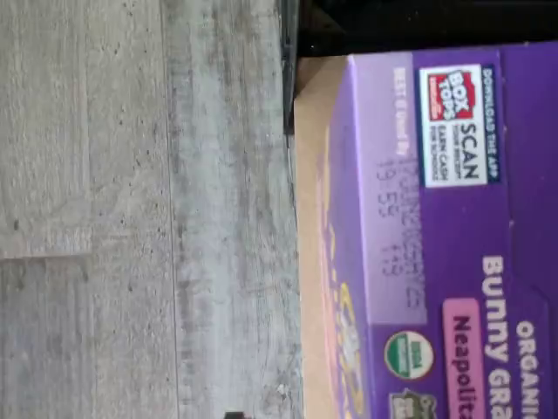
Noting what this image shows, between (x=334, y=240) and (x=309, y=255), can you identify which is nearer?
(x=334, y=240)

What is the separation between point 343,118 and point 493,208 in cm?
4.2

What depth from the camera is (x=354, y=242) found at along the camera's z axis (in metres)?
0.121

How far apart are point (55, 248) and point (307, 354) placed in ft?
0.652

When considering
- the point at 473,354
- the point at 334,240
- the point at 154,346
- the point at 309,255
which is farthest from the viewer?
the point at 154,346

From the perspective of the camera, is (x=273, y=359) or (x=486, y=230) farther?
(x=273, y=359)

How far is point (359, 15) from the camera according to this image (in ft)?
0.833

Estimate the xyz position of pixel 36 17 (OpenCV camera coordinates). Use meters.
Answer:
(-0.182, -0.146, 0.384)

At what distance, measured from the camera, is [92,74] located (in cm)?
38.4

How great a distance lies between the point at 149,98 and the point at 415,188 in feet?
1.027

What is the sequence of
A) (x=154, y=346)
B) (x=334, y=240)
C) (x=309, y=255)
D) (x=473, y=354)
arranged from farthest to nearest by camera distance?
(x=154, y=346) > (x=309, y=255) > (x=334, y=240) > (x=473, y=354)

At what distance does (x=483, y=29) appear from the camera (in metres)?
0.262

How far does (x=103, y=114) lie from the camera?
0.383 m

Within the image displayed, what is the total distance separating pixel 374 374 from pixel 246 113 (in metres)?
0.300

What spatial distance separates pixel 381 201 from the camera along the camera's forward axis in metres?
0.111

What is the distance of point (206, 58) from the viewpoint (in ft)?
1.268

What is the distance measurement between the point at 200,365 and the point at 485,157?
12.24 inches

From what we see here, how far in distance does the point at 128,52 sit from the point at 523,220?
34.3 cm

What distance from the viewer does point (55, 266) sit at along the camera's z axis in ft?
1.240

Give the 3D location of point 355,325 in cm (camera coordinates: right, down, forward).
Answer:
(1.7, 2.6, 12.7)

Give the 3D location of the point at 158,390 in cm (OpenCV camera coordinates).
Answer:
(-9.1, 12.2, 37.7)

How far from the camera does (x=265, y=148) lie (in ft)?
1.265
